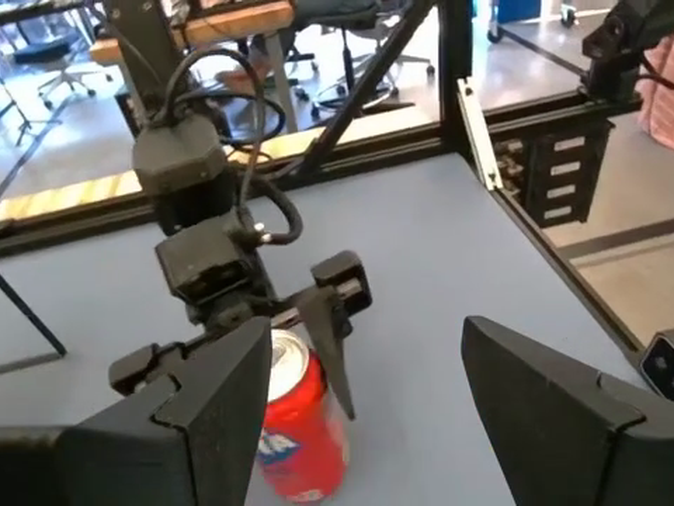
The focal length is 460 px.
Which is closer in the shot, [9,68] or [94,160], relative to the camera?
[94,160]

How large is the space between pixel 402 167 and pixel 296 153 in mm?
165

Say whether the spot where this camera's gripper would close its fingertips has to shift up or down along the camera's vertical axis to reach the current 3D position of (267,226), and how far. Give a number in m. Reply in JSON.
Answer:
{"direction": "up", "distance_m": 0.057}

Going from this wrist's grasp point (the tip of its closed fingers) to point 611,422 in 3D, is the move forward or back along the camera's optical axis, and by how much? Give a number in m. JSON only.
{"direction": "back", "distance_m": 0.050}

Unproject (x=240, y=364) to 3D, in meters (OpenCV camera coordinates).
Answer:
(-0.017, 0.020, 0.079)

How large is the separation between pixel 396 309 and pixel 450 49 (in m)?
0.369

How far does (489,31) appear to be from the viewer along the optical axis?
4.092 m

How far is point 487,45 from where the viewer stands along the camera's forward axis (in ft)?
12.789

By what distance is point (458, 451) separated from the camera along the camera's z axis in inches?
13.96

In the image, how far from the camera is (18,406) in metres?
0.438

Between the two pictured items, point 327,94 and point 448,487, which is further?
point 327,94

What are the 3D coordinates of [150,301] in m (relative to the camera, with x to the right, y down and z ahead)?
(-0.222, 0.058, 0.533)

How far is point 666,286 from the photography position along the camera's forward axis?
1.733m

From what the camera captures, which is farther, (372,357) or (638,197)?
(638,197)

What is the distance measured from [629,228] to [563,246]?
31.1cm

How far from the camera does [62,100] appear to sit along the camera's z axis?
296.4 centimetres

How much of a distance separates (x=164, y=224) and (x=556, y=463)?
296mm

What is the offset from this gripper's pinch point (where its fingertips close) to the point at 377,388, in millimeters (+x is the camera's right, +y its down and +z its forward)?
(29, 102, 300)

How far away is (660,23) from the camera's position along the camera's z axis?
0.638 meters

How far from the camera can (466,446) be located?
1.172 feet

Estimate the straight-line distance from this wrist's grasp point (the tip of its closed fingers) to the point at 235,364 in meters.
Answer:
0.040

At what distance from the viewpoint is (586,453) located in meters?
0.064

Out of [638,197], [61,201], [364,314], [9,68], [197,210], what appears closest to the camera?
[197,210]

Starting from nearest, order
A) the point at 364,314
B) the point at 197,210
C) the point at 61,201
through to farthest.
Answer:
the point at 197,210 → the point at 364,314 → the point at 61,201

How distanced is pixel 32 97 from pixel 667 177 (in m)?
3.680

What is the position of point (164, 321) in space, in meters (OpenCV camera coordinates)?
(-0.195, 0.077, 0.507)

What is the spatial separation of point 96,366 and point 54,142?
255.9cm
